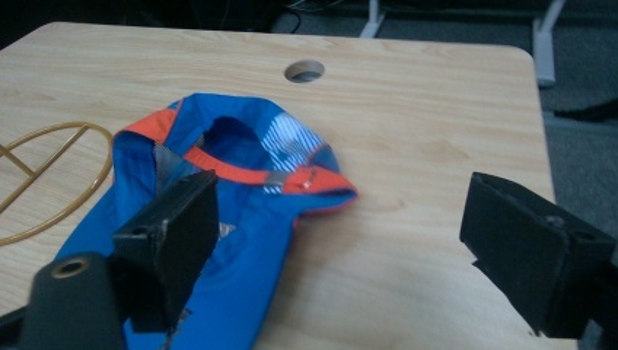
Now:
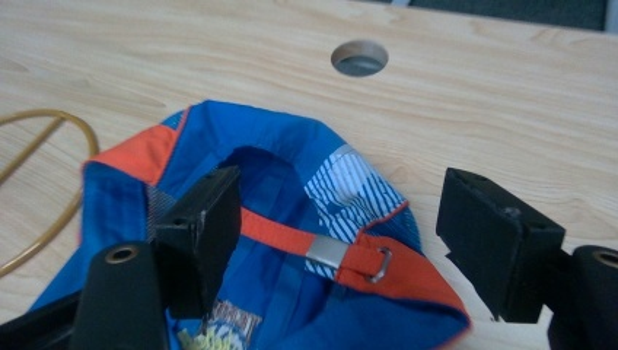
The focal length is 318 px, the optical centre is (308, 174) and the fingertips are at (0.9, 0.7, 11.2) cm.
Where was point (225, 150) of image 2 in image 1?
[208, 124]
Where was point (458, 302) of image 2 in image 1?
[351, 187]
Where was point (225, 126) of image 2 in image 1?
[207, 107]
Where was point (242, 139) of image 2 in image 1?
[219, 112]
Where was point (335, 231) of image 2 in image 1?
[283, 168]
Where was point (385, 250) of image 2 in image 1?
[313, 172]
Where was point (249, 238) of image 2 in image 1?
[227, 181]
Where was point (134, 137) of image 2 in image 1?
[149, 116]
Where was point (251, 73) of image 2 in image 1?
[227, 87]
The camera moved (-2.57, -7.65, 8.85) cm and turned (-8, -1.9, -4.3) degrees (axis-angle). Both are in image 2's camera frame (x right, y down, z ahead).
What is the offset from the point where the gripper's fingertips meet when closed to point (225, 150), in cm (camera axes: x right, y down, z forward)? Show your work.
In image 1: (208, 124)
Lens distortion: small
Without the rotation = (208, 124) rotated by (8, 1.9, 4.3) degrees = (222, 71)
Disparity in y = 71 - 150 = -79 px
Pixels from centre = 71 - 174 = -103 px
Depth = (focal length * move down - pixels from centre * move ahead) / disparity = (318 * (-7.65) - (-103) * 8.85) / (-79) = (-2432.7 - (-911.55)) / (-79) = -1521.15 / (-79) = 19.3 cm
Right of the camera = (x - centre x) * depth / focal length = (225 - 308) * 19.3 / 318 = -5.0 cm
Down from the camera = (y - centre y) * depth / focal length = (150 - 174) * 19.3 / 318 = -1.5 cm
From the fingertips = (right, down, depth) - fingertips = (-5.0, -1.5, 19.3) - (0.9, 0.7, 11.2) = (-5.9, -2.2, 8.1) cm
Between the fingers? no
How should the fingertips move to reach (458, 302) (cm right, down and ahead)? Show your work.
In image 1: (351, 187)
Lens distortion: small
Without the rotation = (351, 187) rotated by (8, 1.9, 4.3) degrees = (363, 146)
Disparity in y = 146 - 302 = -156 px
Pixels from centre = 146 - 174 = -28 px
Depth = (focal length * move down - pixels from centre * move ahead) / disparity = (318 * (-7.65) - (-28) * 8.85) / (-156) = (-2432.7 - (-247.8)) / (-156) = -2184.9 / (-156) = 14.0 cm
Right of the camera = (x - centre x) * depth / focal length = (458 - 308) * 14.0 / 318 = 6.6 cm
Down from the camera = (y - centre y) * depth / focal length = (302 - 174) * 14.0 / 318 = 5.6 cm
From the fingertips = (right, down, depth) - fingertips = (6.6, 5.6, 14.0) - (0.9, 0.7, 11.2) = (5.7, 4.9, 2.8) cm
Between the fingers? no
